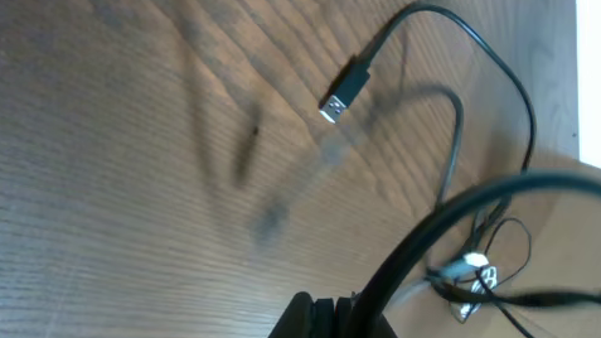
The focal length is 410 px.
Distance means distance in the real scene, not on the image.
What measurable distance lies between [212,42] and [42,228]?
0.349 feet

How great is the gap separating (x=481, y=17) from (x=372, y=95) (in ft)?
0.501

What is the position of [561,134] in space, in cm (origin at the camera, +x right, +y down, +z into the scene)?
(49.9, -6.6, 74.1)

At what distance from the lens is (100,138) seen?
176mm

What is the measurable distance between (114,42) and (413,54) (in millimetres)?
214

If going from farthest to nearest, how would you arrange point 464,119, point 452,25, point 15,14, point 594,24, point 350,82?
point 594,24 → point 464,119 → point 452,25 → point 350,82 → point 15,14

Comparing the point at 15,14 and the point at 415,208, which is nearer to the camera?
the point at 15,14

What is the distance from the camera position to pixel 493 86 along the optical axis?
428 mm

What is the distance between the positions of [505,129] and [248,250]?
0.401 metres

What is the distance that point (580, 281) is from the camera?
89.6 centimetres

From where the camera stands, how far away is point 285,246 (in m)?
0.291

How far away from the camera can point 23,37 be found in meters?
0.145

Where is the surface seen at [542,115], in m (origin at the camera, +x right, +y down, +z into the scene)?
(0.372, -0.082, 0.599)

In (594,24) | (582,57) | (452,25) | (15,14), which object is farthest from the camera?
(582,57)

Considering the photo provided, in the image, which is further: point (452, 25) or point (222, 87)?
point (452, 25)

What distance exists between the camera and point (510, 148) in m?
0.555

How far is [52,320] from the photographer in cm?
19.4

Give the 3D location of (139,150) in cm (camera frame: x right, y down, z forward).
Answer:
(-7.2, -0.8, 18.9)

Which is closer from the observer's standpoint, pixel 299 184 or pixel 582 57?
pixel 299 184

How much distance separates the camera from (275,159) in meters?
0.250

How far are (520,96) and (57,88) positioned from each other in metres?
0.513

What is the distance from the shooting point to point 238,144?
8.89 inches

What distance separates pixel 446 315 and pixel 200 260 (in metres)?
0.564
